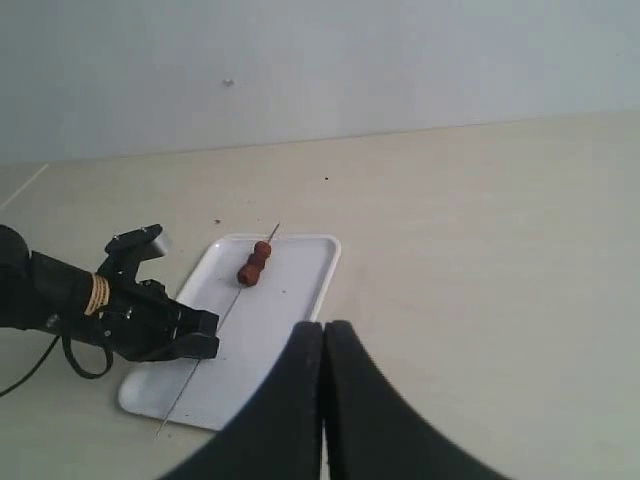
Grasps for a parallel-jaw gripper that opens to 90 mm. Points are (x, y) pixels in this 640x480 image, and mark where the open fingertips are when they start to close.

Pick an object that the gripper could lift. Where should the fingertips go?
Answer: [[234, 281], [263, 286]]

